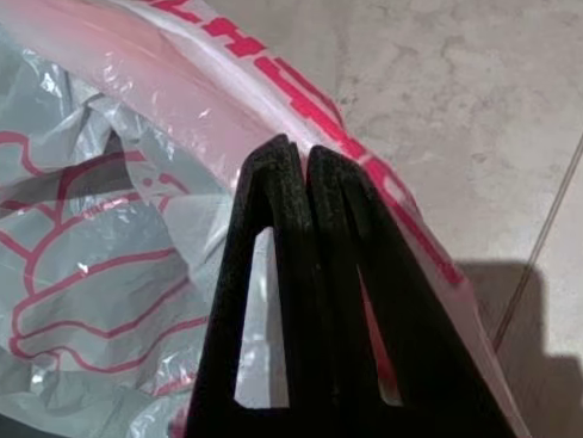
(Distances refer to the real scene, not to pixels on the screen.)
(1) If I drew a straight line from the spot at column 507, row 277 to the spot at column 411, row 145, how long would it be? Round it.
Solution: about 8 cm
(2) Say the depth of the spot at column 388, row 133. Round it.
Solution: about 42 cm
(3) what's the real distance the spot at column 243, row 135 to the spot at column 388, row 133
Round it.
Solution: about 29 cm
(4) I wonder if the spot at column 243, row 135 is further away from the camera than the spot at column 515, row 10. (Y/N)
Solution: N
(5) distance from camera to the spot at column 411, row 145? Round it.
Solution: about 42 cm
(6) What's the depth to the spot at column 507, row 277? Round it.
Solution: about 39 cm
